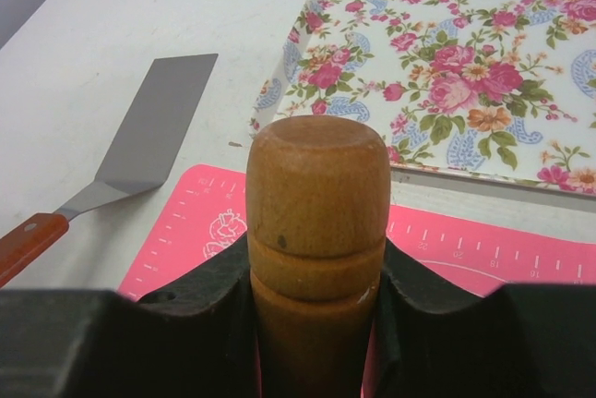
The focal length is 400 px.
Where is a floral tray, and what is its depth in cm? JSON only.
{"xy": [523, 66], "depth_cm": 26.2}
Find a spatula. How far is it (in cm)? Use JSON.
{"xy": [143, 150], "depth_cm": 32.3}
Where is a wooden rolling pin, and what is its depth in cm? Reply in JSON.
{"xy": [316, 189], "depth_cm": 6.4}
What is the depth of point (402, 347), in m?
0.07
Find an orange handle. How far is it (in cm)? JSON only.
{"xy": [7, 257], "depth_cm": 21.7}
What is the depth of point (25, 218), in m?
0.32
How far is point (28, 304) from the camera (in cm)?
3.2
